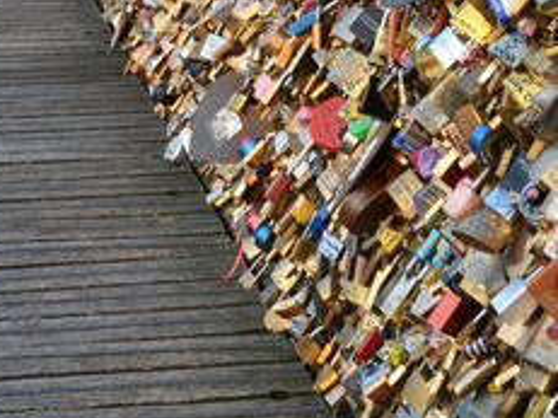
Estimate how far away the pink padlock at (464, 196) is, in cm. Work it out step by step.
Opposite edges: (475, 185), (446, 214)
Actual size ~ 7.8 cm
Size in the image = sqrt((475 - 446)**2 + (214 - 185)**2) = 41 px
Focal length ~ 1920 px
Distance from the camera = focal length * actual size / size in the image = 1920 * 7.8 / 41 = 365.3 cm
